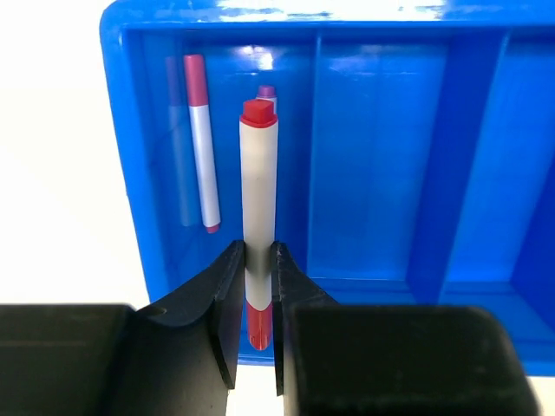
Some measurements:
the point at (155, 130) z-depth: 17.3cm
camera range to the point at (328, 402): 2.9cm
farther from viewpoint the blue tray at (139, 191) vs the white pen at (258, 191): The blue tray
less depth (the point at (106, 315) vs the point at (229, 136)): The point at (106, 315)
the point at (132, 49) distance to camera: 14.5cm
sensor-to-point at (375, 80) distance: 21.2cm
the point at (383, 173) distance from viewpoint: 23.8cm
